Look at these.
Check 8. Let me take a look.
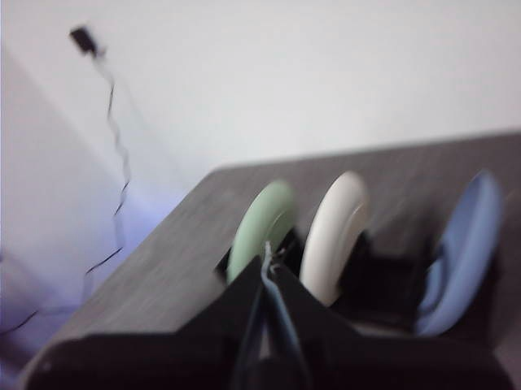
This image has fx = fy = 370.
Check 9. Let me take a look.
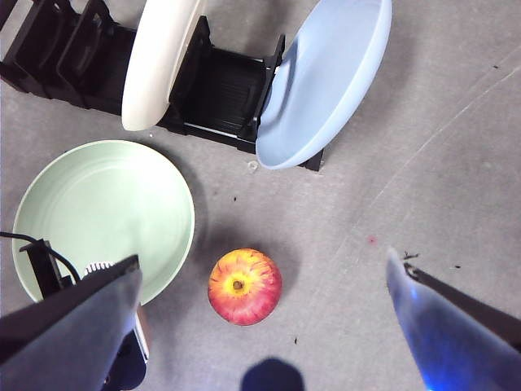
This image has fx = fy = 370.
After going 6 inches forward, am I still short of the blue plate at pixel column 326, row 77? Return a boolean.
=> true
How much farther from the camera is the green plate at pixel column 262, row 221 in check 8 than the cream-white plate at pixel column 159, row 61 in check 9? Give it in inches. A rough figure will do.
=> 9 inches
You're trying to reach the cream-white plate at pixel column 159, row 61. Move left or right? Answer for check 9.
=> left
